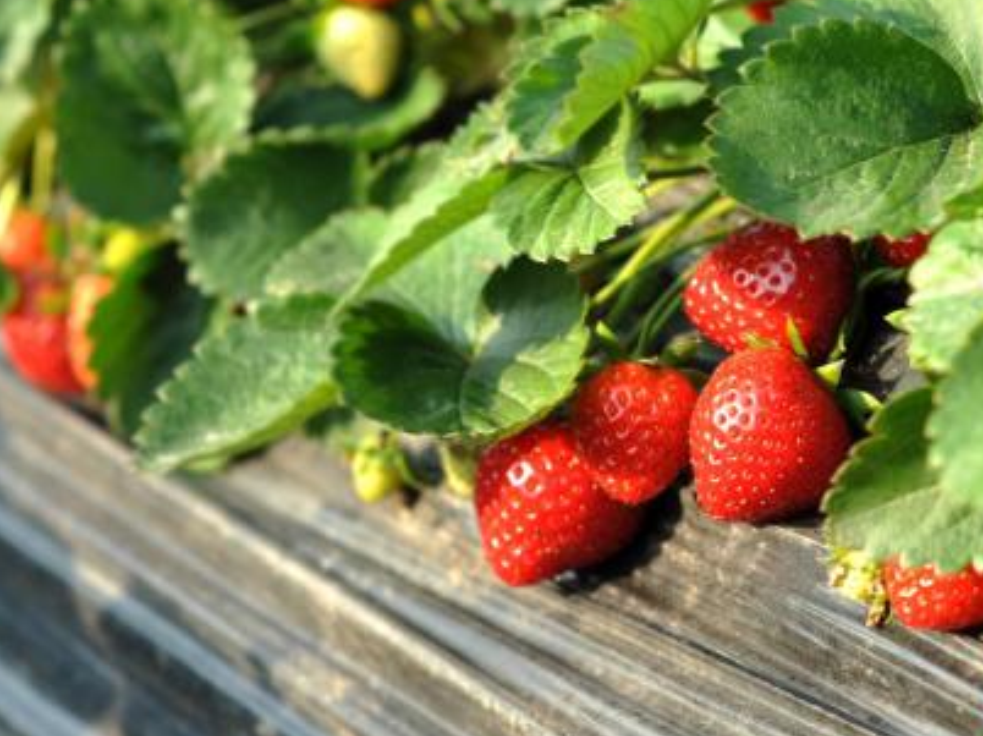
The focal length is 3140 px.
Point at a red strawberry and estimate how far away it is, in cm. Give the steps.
Pixel: (764, 438)
Edges: (744, 519), (786, 353)
Apparent size = √((786 - 744)² + (519 - 353)²) = 171 px
Real size ≈ 3.8 cm
Distance from the camera = focal length · real size / apparent size = 3140 · 3.8 / 171 = 69.8 cm
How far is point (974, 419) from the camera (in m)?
0.603
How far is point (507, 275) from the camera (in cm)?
74.2
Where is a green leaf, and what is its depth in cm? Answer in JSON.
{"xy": [849, 133], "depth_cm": 67.1}
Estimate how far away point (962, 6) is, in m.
0.683
